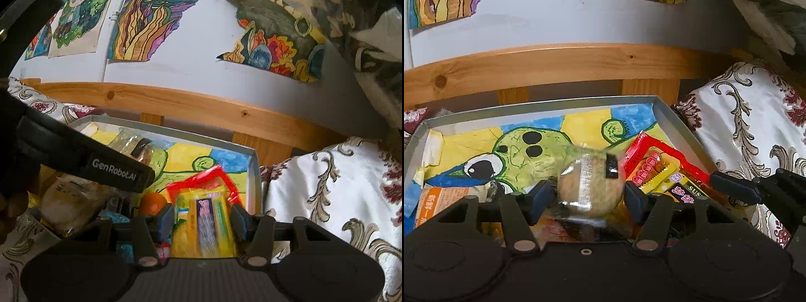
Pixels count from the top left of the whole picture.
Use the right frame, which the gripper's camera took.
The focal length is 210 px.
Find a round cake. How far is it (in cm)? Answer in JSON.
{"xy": [591, 188], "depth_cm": 12.8}
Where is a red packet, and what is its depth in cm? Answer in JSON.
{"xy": [654, 163], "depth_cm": 22.2}
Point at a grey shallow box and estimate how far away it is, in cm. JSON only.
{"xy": [673, 121], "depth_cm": 26.5}
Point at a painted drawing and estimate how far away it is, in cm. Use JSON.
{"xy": [517, 149], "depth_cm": 24.5}
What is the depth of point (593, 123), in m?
0.282
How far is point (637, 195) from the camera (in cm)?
10.9
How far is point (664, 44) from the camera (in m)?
0.367
